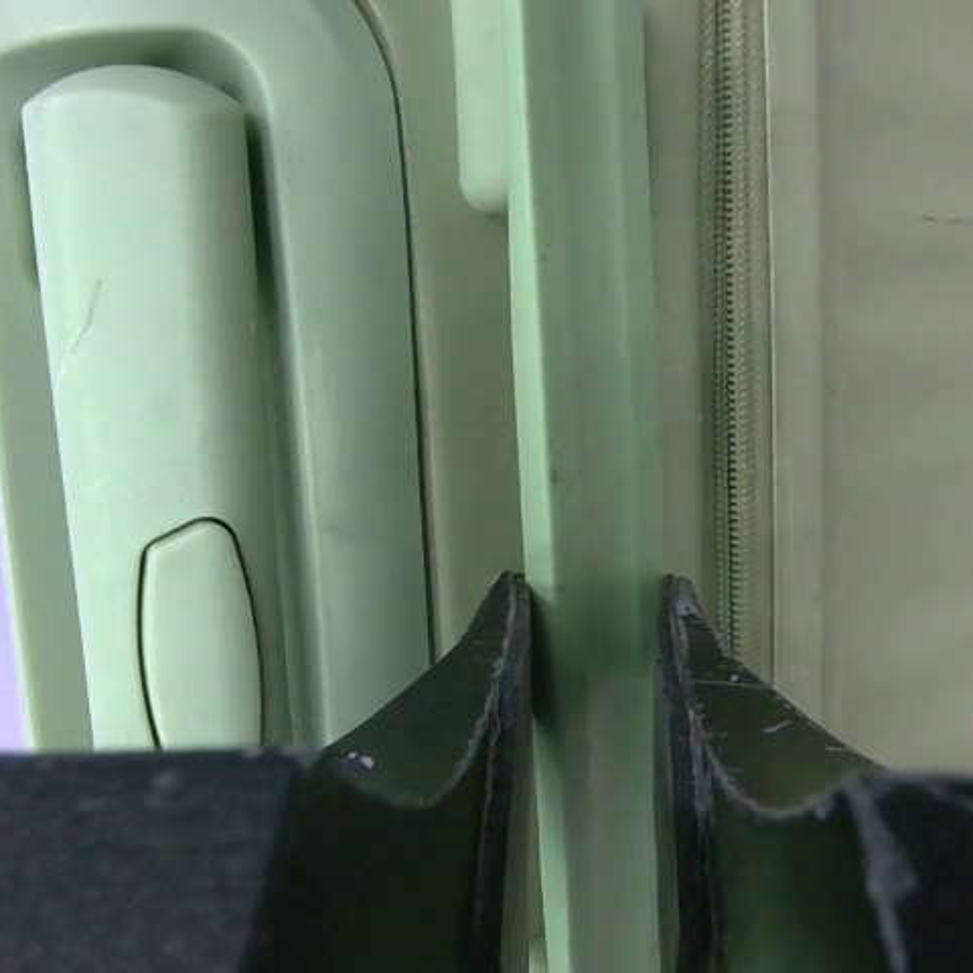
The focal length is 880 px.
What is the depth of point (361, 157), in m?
0.147
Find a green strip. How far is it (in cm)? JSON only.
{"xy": [584, 345], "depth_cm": 14.1}
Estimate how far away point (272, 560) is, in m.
0.148
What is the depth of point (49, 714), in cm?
16.1
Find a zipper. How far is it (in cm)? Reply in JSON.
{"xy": [734, 51], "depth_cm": 18.6}
